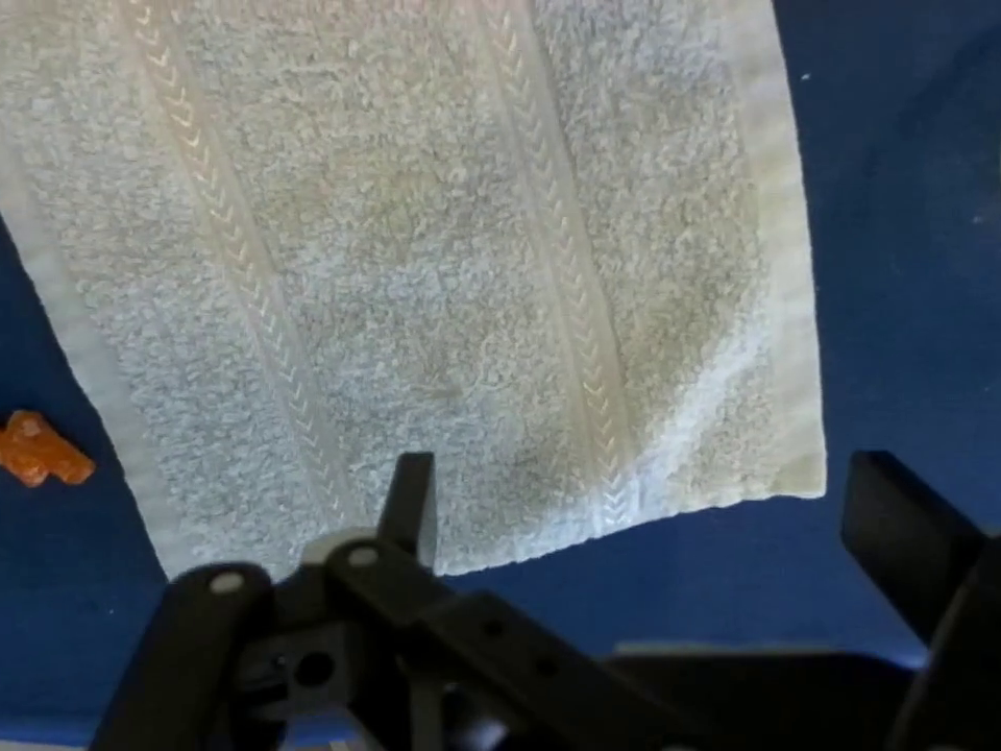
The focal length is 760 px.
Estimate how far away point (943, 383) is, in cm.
23.2
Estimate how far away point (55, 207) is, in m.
0.230
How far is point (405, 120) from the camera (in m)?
0.214
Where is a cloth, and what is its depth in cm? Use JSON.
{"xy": [409, 227], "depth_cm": 22.2}
